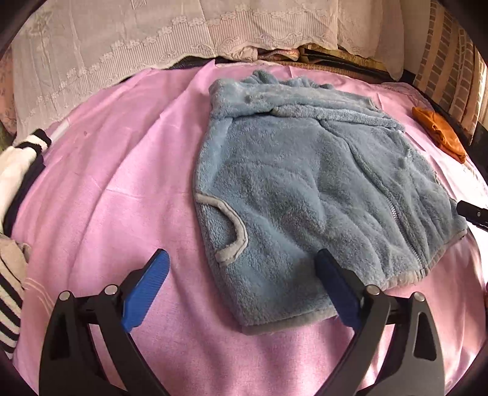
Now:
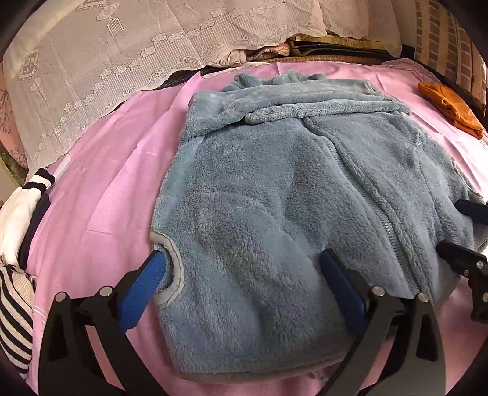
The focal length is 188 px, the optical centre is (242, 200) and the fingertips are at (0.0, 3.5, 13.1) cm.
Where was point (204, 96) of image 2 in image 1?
[231, 83]
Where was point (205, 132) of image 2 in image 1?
[236, 114]
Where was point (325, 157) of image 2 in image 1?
[344, 152]
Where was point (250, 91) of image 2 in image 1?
[271, 88]
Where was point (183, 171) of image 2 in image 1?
[220, 144]
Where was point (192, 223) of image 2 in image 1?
[244, 188]
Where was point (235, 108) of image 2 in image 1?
[266, 99]
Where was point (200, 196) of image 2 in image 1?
[247, 166]
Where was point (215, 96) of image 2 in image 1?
[238, 85]
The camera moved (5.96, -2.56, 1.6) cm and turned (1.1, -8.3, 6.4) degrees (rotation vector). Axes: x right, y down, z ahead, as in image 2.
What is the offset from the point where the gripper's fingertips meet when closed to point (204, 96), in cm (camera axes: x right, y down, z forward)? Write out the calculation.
Same point in image 1: (231, 83)
Lens distortion: significant, but it mostly cancels in the depth
With the camera's turn undone = (231, 83) rotated by (-1.1, 8.3, -6.4) degrees = (246, 89)
Parallax in x = 246 - 204 = 42 px
Pixels from centre = 246 - 242 = 4 px
Depth = (focal length * move right - pixels from centre * move ahead) / parallax = (188 * 5.96 - 4 * 1.6) / 42 = (1120.48 - 6.4) / 42 = 1114.08 / 42 = 26.5 cm
Right of the camera: about -6.0 cm
Down from the camera: about -16.7 cm
From the fingertips = (right, down, depth) - fingertips = (-6.0, -16.7, 26.5) - (0.0, 3.5, 13.1) = (-6.0, -20.2, 13.4) cm
Would closing now pinch that exact spot? no
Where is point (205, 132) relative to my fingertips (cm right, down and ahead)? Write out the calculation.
Same point in image 1: (236, 114)
Lens distortion: small
With the camera's turn undone = (236, 114) rotated by (-1.1, 8.3, -6.4) degrees = (254, 118)
Parallax in x = 254 - 205 = 49 px
Pixels from centre = 254 - 242 = 12 px
Depth = (focal length * move right - pixels from centre * move ahead) / parallax = (188 * 5.96 - 12 * 1.6) / 49 = (1120.48 - 19.2) / 49 = 1101.28 / 49 = 22.5 cm
Right of the camera: about -4.6 cm
Down from the camera: about -8.6 cm
From the fingertips = (right, down, depth) - fingertips = (-4.6, -8.6, 22.5) - (0.0, 3.5, 13.1) = (-4.6, -12.1, 9.4) cm
Would closing now pinch that exact spot? no
